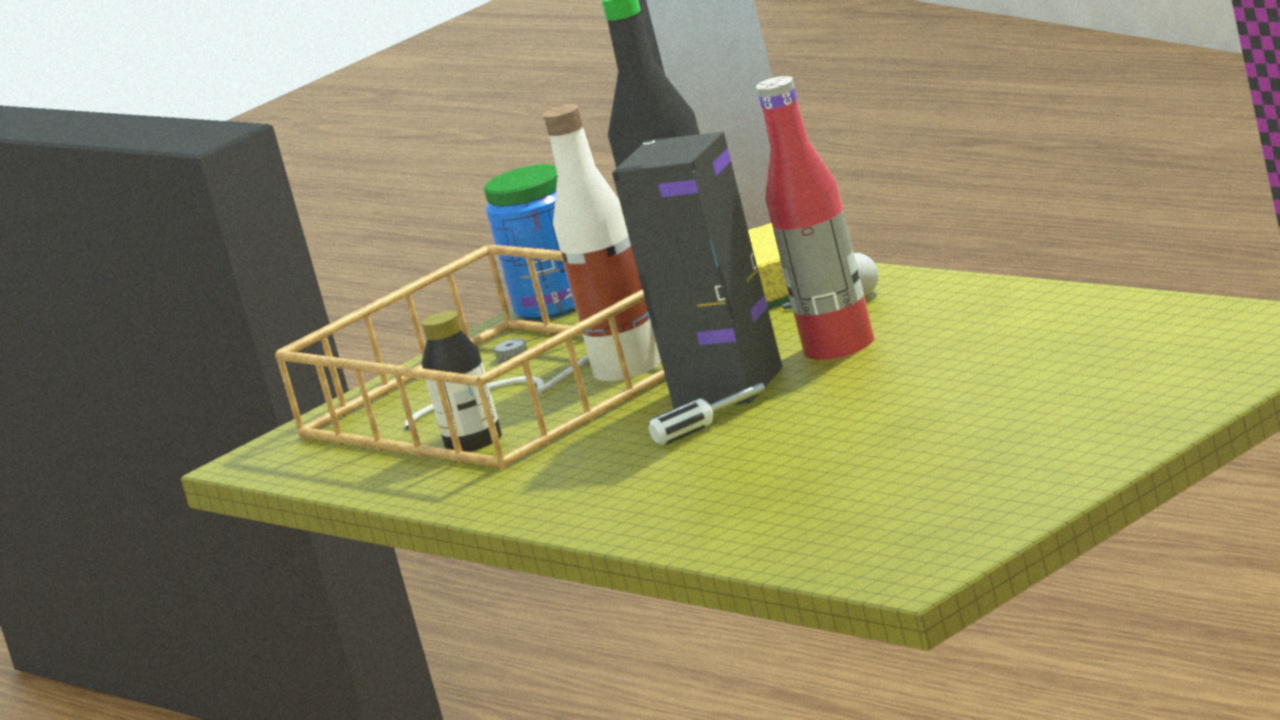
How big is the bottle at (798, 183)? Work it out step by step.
Real size ≈ 23.7 cm
Edge pixels: (773, 78), (841, 356)
Size in pixels = sqrt((841 - 773)^2 + (356 - 78)^2) = 286 px
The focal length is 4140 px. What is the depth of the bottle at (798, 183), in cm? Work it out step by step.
Distance = focal length * real size / size in pixels = 4140 * 23.7 / 286 = 343.1 cm
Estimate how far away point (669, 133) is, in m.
3.460
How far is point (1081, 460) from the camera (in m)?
3.040
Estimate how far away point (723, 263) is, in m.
3.311
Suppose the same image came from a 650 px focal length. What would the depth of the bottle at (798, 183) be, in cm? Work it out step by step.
Distance = focal length * real size / size in pixels = 650 * 23.7 / 286 = 53.9 cm
